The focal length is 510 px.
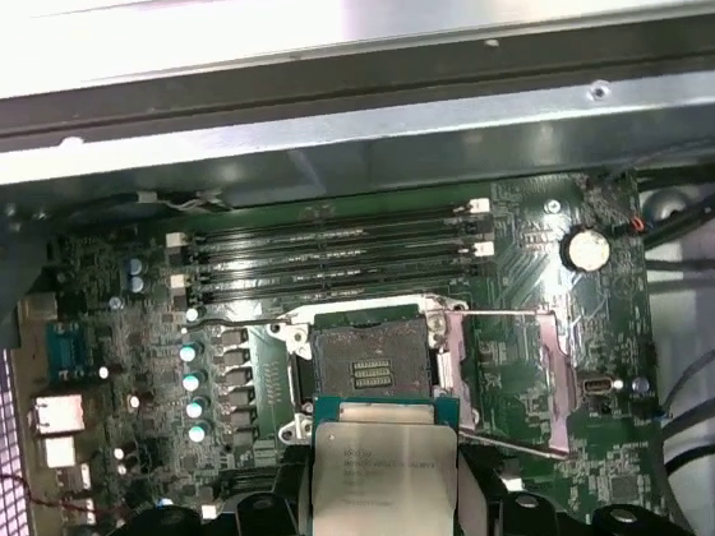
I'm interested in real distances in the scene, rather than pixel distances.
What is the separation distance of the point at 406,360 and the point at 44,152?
188 mm

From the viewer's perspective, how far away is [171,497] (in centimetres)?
26.4

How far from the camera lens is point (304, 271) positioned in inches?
10.21

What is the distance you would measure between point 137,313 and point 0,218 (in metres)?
0.087

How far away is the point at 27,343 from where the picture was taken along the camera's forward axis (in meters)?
0.240

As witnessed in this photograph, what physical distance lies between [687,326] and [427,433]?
0.196m

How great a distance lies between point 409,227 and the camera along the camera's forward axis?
25.7cm

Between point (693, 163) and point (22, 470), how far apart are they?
0.367 meters

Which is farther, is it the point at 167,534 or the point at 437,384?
the point at 437,384

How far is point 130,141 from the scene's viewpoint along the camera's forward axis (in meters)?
0.111

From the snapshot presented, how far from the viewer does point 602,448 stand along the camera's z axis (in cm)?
25.8

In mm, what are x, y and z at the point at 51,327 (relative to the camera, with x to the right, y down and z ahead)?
(-157, 31, 257)

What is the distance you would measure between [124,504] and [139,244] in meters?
0.136

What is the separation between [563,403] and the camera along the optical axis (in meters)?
0.201

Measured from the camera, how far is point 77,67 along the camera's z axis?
0.926 feet

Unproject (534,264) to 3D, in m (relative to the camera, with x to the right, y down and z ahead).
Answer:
(0.090, -0.002, 0.257)

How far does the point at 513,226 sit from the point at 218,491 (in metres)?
0.202

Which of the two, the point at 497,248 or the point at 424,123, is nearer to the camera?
the point at 424,123

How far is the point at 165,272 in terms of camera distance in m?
0.263

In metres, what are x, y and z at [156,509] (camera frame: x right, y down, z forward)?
(-0.043, 0.052, 0.106)
